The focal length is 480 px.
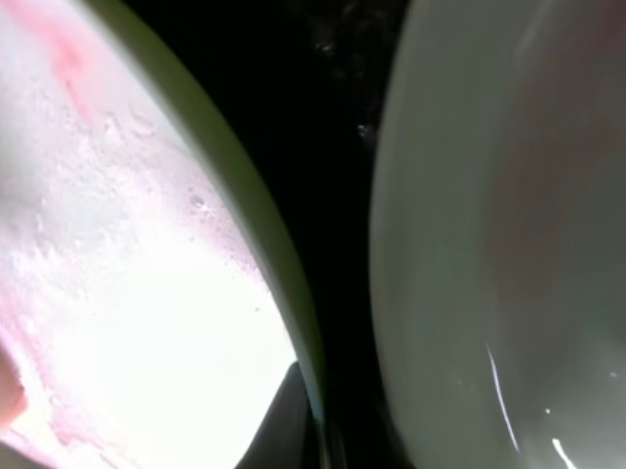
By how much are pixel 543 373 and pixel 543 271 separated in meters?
0.022

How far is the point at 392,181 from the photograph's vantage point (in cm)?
8.5

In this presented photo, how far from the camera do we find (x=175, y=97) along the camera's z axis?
0.293 ft

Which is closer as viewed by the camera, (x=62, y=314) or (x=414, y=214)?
(x=414, y=214)

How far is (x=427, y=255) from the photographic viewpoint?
88mm

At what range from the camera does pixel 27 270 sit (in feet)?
0.429

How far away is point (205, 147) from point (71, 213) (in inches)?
1.81

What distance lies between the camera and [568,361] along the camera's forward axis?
8.7cm

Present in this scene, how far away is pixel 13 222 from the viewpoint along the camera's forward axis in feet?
0.408

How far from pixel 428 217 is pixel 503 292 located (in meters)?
0.019

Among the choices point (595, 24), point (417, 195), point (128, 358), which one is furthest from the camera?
point (128, 358)

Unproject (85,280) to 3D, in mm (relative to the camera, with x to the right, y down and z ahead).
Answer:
(-59, 12, 123)

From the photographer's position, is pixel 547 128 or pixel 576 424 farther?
pixel 576 424

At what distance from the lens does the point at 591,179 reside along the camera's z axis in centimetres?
7.3

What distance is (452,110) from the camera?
7.7 centimetres

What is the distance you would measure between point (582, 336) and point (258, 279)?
0.062 metres

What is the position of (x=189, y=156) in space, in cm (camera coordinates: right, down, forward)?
(-2.4, -1.5, 9.3)

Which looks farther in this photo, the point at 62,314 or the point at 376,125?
the point at 62,314

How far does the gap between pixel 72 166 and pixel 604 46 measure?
4.11 inches

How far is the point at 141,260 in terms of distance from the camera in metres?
0.111

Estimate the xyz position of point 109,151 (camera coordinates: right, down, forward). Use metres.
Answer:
(-0.043, -0.018, 0.100)

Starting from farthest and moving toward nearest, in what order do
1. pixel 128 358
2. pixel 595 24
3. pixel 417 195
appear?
pixel 128 358 → pixel 417 195 → pixel 595 24

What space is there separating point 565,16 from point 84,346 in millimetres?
138
